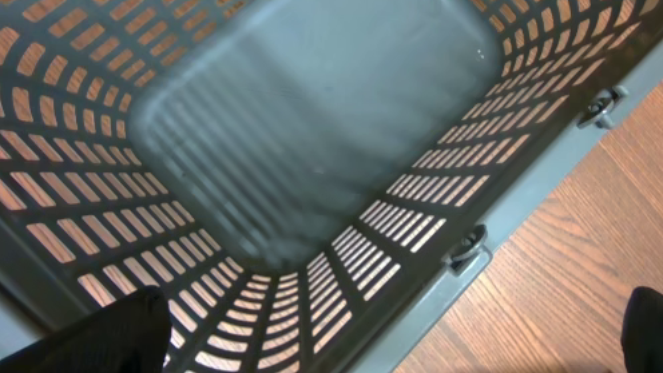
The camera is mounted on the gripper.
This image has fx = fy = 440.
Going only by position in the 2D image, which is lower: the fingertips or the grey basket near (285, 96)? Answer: The fingertips
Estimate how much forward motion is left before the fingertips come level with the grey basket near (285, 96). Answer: 359 millimetres
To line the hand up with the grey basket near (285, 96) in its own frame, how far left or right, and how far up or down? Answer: Left 107 millimetres, down 69 millimetres
